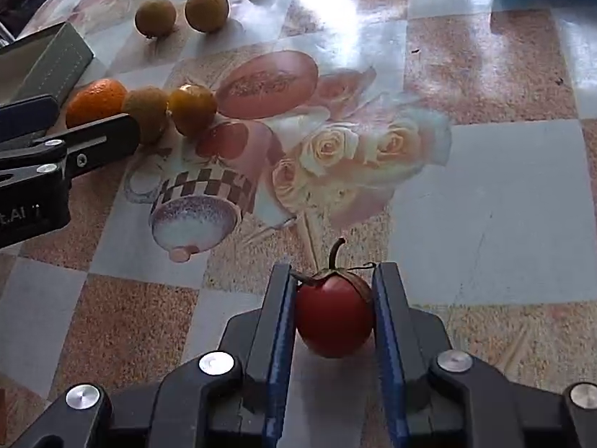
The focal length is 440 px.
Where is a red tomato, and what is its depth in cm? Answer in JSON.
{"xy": [332, 314], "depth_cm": 10.7}
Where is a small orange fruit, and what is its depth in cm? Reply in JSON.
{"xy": [104, 96], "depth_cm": 19.7}
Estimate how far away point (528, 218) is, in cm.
12.7
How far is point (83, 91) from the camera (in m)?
0.20
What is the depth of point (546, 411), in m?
0.06
